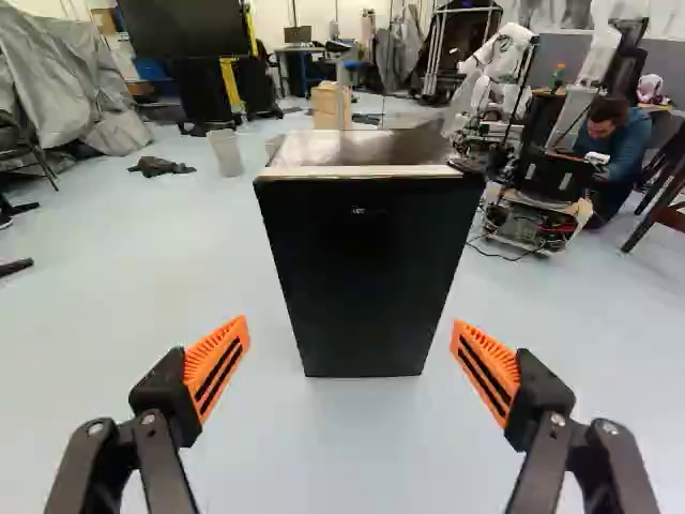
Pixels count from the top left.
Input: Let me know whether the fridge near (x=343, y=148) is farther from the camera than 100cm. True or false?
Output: false
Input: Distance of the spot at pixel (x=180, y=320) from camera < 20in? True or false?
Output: false
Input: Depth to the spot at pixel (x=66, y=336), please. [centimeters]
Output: 116.3cm
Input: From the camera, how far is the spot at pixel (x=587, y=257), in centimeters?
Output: 158.9cm
